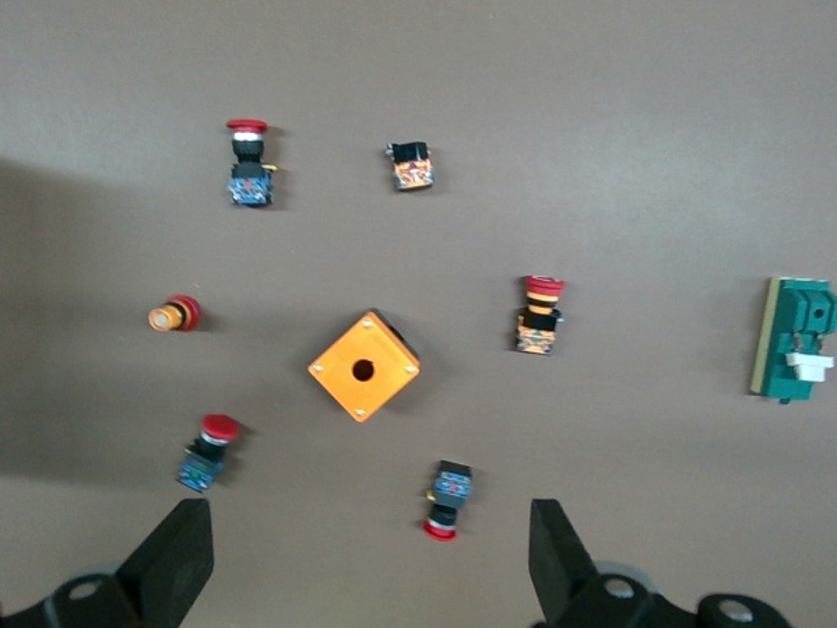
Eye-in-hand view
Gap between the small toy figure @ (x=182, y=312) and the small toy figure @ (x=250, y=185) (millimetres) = 113
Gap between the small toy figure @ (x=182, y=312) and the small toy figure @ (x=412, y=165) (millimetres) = 237
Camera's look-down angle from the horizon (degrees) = 81
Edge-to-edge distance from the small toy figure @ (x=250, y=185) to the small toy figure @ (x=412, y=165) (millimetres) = 105
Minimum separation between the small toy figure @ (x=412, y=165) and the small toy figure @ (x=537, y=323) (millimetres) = 129
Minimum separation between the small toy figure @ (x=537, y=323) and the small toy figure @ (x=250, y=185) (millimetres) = 259
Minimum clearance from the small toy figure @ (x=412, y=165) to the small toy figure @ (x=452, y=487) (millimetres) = 284
